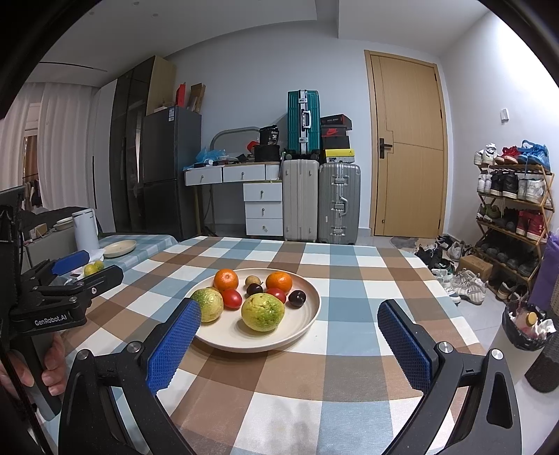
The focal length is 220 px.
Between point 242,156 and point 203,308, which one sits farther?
point 242,156

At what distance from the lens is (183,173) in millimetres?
1944

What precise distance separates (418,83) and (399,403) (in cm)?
326.2

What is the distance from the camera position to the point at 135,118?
1.792m

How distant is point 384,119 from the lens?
7.079 feet

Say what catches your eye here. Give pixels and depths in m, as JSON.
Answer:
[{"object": "big table", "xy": [314, 402], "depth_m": 0.158}, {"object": "green-yellow fruit", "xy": [262, 312], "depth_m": 0.243}]

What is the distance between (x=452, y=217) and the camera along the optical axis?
2.270m

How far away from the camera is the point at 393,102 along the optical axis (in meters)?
2.048

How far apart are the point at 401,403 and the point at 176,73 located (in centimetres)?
364.1

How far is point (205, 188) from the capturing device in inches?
91.13

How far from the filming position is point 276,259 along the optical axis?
496mm

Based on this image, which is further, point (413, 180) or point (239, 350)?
point (413, 180)

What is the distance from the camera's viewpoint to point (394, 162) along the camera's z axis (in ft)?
7.692

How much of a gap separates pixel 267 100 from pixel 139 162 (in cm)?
171.3

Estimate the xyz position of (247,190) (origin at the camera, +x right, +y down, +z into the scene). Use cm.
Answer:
(-39.0, -47.0, 191.6)

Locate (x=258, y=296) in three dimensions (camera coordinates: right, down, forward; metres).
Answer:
(-0.039, 0.068, 0.259)

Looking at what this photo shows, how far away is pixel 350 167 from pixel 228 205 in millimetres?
1473
